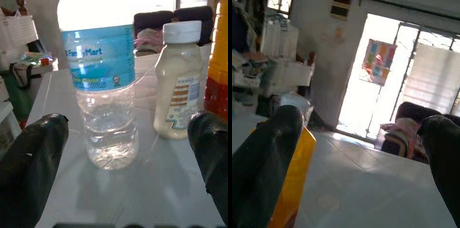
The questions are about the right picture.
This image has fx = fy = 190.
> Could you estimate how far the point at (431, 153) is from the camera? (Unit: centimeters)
9.1 centimeters
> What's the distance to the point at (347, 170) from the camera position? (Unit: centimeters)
49.8 centimeters
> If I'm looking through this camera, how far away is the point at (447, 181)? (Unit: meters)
0.078 meters
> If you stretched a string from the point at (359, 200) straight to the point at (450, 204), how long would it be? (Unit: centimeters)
34.2 centimeters
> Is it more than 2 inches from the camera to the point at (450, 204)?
Yes
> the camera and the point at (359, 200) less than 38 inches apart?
Yes
